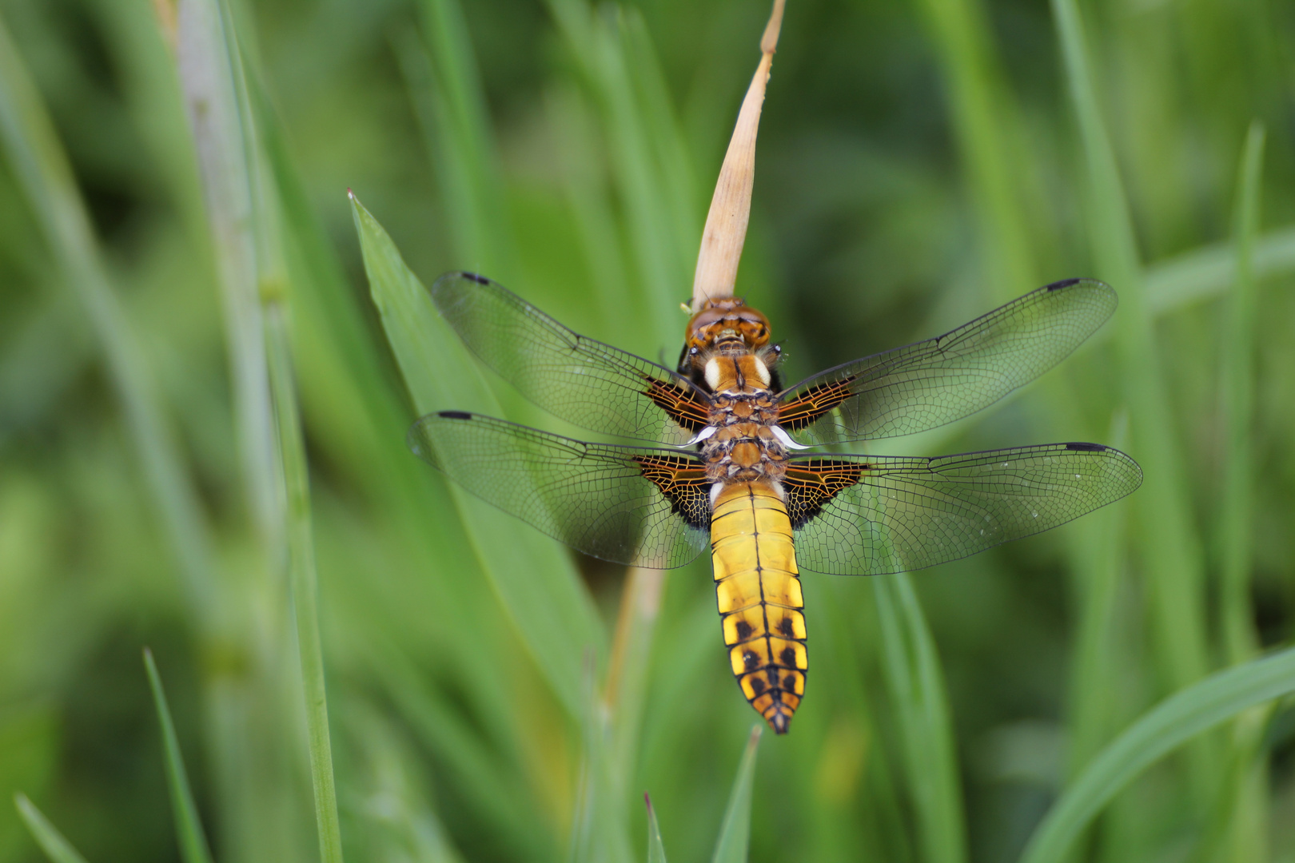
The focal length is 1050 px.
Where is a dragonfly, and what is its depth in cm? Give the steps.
Position in the image: (771, 453)
Endpoints: (408, 438), (1138, 468)
Span in the image = √((1138 - 408)² + (468 - 438)²) = 731 px
True span ≈ 7.4 cm
Distance = focal length · true span / span in the image = 1050 · 7.4 / 731 = 10.6 cm
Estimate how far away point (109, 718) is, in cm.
14.9
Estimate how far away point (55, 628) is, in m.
0.144
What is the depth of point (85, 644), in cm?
14.7
